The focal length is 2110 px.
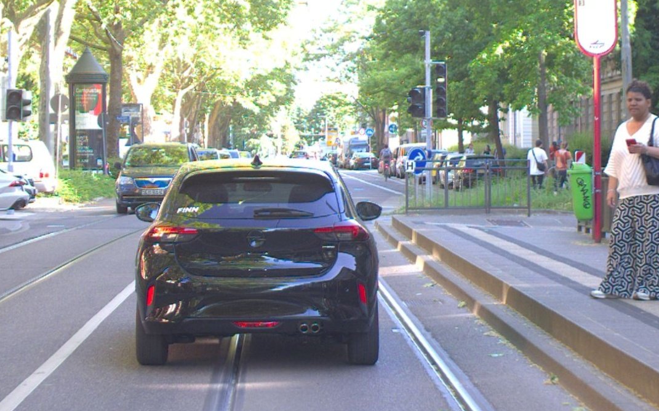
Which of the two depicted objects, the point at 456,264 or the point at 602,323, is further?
the point at 456,264

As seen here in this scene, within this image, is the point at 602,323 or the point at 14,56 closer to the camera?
the point at 602,323

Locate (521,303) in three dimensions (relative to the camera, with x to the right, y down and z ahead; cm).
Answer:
(168, 85, 1847)

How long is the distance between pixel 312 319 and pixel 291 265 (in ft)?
1.46

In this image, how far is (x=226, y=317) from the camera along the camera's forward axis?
13.6 metres

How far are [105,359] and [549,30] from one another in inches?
2338

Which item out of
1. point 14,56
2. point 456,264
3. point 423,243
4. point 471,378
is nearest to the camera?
point 471,378

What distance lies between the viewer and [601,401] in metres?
12.2

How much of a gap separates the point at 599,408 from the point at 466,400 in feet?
3.86

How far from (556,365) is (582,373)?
1.06 m

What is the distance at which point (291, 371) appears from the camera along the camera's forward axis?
14.5 m

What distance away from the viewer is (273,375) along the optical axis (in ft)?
47.0

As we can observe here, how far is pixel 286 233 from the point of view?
1390 centimetres

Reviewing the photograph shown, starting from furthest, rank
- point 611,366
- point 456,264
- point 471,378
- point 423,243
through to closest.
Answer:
point 423,243
point 456,264
point 471,378
point 611,366

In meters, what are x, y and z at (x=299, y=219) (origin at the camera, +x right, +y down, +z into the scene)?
(-0.20, 0.09, 14.06)

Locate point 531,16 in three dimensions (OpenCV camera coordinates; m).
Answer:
(6.19, -5.74, 64.47)

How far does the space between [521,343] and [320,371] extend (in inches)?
83.9

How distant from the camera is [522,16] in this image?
213ft

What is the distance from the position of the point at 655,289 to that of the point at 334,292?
351 centimetres

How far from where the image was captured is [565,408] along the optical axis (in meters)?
12.3

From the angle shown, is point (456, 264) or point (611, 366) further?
point (456, 264)

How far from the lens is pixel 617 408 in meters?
11.6

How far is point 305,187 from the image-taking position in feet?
46.9
